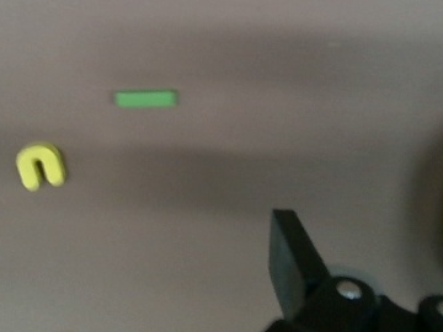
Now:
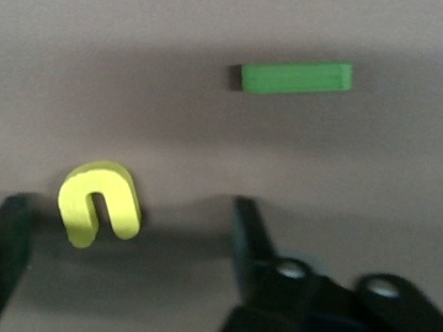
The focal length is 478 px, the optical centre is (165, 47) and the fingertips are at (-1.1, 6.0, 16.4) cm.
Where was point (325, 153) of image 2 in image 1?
[165, 139]
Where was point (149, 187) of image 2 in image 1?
[69, 155]
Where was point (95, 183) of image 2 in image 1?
[36, 154]
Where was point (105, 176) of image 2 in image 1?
[42, 150]
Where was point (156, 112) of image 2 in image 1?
[70, 114]
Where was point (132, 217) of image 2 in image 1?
[59, 175]
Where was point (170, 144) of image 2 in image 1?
[79, 132]
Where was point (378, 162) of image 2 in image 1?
[194, 145]
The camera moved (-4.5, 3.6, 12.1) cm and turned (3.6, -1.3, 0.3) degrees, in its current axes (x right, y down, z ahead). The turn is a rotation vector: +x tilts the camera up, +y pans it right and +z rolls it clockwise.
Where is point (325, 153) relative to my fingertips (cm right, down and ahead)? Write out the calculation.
In image 1: (165, 139)
Lens distortion: small
Corrected for the turn = (165, 139) rotated by (-3.6, 1.3, -0.3) degrees = (176, 171)
Disparity in x = 176 − 325 = -149 px
Pixels from centre = 176 − 165 = 11 px
Depth = (focal length × move right − pixels from centre × move ahead) / disparity = (478 × (-4.5) − 11 × 12.1) / (-149) = (-2151 − 133.1) / (-149) = -2284.1 / (-149) = 15.3 cm
Right of the camera = (x − centre x) × depth / focal length = (325 − 165) × 15.3 / 478 = 5.1 cm
Down from the camera = (y − centre y) × depth / focal length = (153 − 47) × 15.3 / 478 = 3.4 cm
Offset = (right, down, depth) − fingertips = (5.1, 3.4, 15.3) − (-1.1, 6.0, 16.4) = (6.2, -2.6, -1.1) cm
Would the fingertips close on that exact spot? no
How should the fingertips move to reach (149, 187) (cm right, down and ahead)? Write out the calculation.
In image 1: (69, 155)
Lens distortion: small
Corrected for the turn = (69, 155) rotated by (-3.6, 1.3, -0.3) degrees = (79, 187)
Disparity in x = 79 − 149 = -70 px
Pixels from centre = 79 − 165 = -86 px
Depth = (focal length × move right − pixels from centre × move ahead) / disparity = (478 × (-4.5) − (-86) × 12.1) / (-70) = (-2151 − (-1040.6)) / (-70) = -1110.4 / (-70) = 15.9 cm
Right of the camera = (x − centre x) × depth / focal length = (149 − 165) × 15.9 / 478 = -0.5 cm
Down from the camera = (y − centre y) × depth / focal length = (187 − 47) × 15.9 / 478 = 4.7 cm
Offset = (right, down, depth) − fingertips = (-0.5, 4.7, 15.9) − (-1.1, 6.0, 16.4) = (0.6, -1.3, -0.5) cm
Would the fingertips close on that exact spot? maybe
